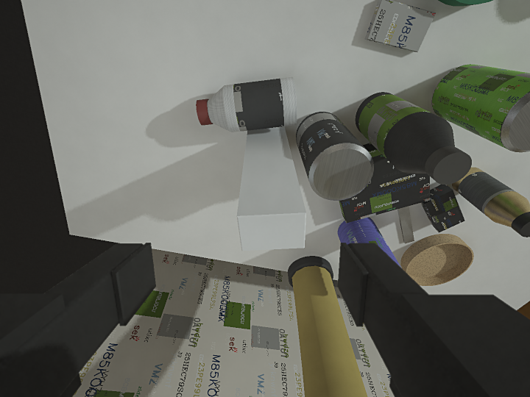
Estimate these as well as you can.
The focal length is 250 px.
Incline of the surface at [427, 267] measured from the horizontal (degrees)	0
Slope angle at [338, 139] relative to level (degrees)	90
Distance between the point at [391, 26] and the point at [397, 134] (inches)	5.3
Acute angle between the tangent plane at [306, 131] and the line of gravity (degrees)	0
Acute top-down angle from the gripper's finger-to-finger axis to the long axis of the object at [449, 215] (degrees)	53
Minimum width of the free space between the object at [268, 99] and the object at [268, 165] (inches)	0.3
